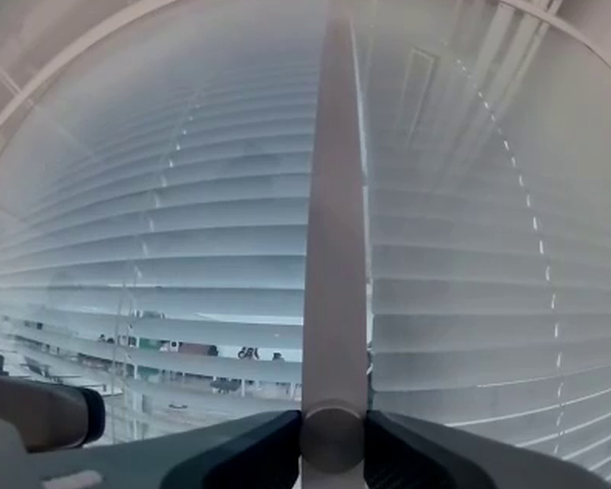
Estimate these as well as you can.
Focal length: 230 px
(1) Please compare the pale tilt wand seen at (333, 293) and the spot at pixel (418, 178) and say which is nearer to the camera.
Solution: pale tilt wand seen at (333, 293)
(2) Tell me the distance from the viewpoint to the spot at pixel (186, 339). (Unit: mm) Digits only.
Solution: 157
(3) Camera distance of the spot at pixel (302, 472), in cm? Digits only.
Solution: 7.5
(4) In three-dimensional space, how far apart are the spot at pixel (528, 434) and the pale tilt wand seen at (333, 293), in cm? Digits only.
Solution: 18.2
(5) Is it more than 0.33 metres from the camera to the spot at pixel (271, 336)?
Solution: Nope.
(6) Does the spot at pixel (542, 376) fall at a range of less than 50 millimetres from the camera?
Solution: Nope.
